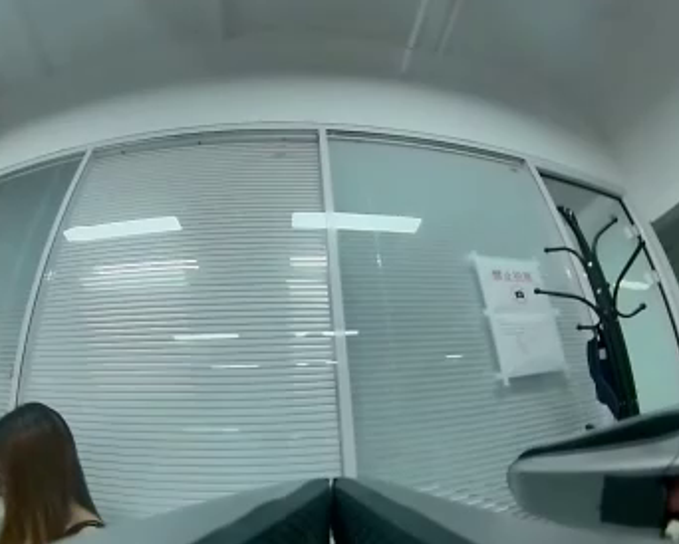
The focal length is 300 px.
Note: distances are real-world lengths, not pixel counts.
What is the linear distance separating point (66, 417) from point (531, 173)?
7.109ft

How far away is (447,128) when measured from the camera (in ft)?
4.770

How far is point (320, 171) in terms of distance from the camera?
1185 mm

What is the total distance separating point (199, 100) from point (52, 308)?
1.149 meters

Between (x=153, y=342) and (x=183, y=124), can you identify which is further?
(x=183, y=124)

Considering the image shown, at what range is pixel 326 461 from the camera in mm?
687

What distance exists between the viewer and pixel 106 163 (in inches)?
44.01

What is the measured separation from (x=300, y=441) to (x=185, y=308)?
1.718ft

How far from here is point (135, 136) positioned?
3.870 ft

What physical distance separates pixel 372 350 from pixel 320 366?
6.40 inches

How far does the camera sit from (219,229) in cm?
99.9

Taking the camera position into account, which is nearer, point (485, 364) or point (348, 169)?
point (485, 364)

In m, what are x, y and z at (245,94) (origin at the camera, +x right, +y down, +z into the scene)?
(-0.451, -0.896, 1.396)

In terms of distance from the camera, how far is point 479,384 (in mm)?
847

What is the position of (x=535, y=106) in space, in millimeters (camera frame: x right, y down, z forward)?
(1325, -1192, 1814)

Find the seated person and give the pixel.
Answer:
(32, 495)

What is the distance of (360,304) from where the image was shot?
926 mm

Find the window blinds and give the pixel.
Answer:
(209,328)

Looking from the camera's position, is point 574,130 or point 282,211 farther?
point 574,130
